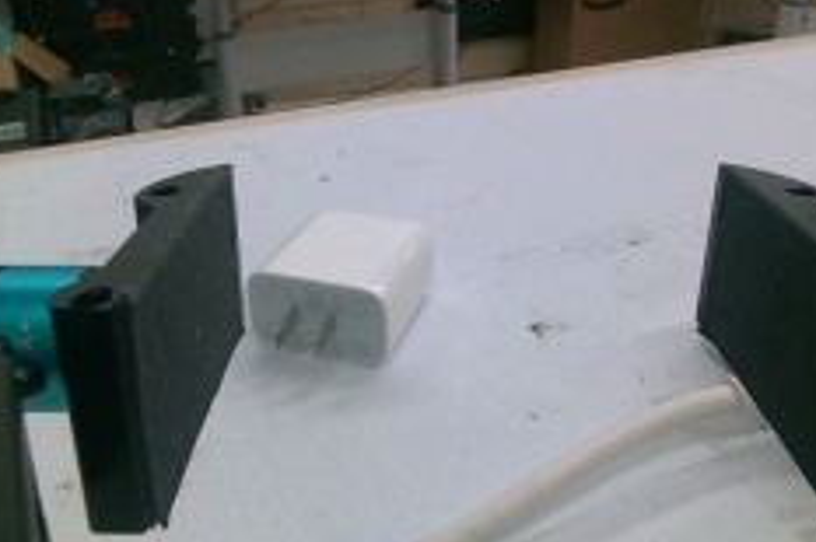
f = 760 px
true width of the white plug adapter: 5.2cm.
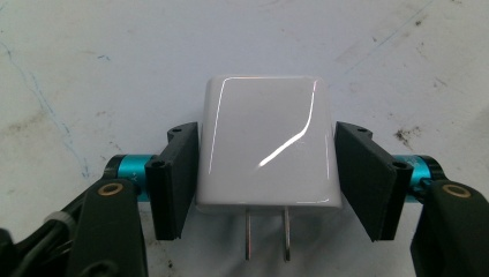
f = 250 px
true width of the glossy white plug-in charger block: 4.1cm.
